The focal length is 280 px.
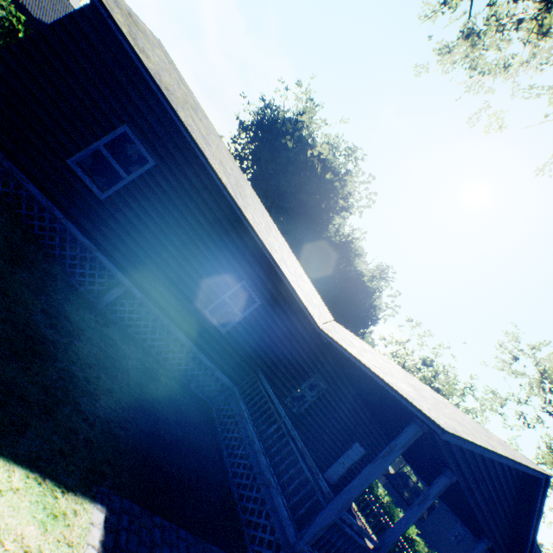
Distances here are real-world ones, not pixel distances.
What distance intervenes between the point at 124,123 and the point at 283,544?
9735mm

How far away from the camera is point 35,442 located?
3467 millimetres

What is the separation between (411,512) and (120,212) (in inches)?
404

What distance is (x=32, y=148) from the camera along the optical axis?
6051mm

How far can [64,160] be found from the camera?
249 inches

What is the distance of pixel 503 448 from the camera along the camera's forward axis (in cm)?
704

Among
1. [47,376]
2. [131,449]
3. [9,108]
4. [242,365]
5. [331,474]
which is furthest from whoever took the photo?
[331,474]

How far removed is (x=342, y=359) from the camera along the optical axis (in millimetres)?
9242

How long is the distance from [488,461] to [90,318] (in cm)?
1088

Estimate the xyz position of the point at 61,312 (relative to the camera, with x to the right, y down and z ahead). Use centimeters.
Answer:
(-454, 76, 584)

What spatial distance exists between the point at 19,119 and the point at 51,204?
5.77 feet

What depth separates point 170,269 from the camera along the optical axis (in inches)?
308

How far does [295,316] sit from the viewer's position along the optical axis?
388 inches

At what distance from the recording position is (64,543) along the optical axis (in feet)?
9.77

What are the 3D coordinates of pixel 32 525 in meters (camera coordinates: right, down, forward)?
(-2.51, 2.57, 2.85)

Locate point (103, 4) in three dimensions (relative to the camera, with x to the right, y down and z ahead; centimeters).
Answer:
(-310, -486, 495)

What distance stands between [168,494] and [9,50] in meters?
9.08

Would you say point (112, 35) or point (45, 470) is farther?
point (112, 35)

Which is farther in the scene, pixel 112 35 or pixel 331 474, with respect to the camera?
pixel 331 474

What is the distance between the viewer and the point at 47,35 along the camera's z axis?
5.69 meters

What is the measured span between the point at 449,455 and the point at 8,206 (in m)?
11.5

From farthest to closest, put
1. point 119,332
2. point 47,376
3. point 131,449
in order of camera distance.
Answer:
point 119,332 > point 131,449 > point 47,376

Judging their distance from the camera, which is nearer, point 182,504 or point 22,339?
point 22,339
